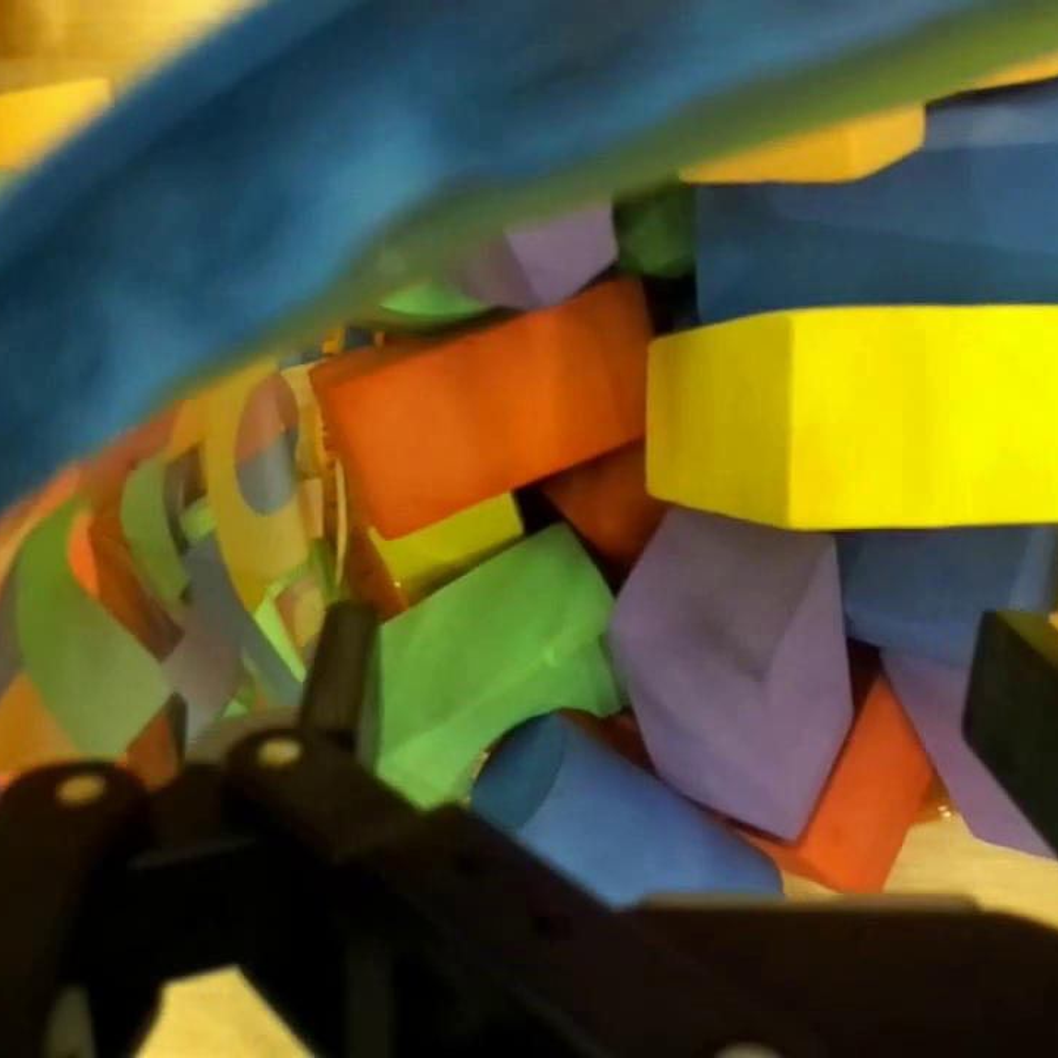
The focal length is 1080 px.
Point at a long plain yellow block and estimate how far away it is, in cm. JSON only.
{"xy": [1007, 420], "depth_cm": 18.2}
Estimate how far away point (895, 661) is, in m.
0.273
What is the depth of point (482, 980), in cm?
7.9
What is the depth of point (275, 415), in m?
0.260
